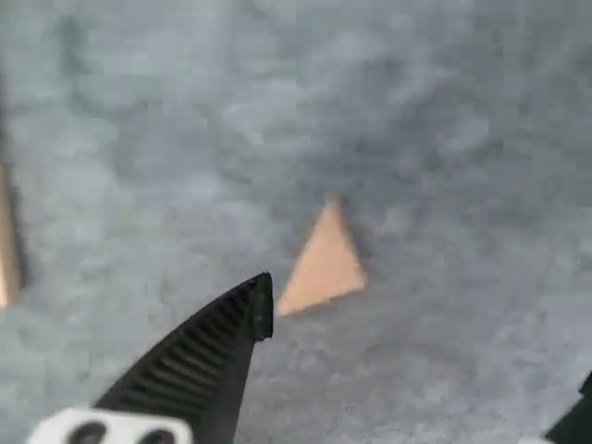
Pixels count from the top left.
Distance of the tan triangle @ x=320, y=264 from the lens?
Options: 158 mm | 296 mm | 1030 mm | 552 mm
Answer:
158 mm
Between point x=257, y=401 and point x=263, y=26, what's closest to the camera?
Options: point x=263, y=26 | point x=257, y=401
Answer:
point x=263, y=26
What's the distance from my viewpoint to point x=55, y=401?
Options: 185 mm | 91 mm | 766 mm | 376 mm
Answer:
185 mm
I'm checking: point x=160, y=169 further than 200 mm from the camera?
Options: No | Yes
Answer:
No
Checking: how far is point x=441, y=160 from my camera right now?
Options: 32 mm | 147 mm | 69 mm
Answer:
147 mm
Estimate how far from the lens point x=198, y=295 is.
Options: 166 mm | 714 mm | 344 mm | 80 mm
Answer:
166 mm
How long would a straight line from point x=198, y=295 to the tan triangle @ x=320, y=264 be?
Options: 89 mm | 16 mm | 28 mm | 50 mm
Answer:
50 mm
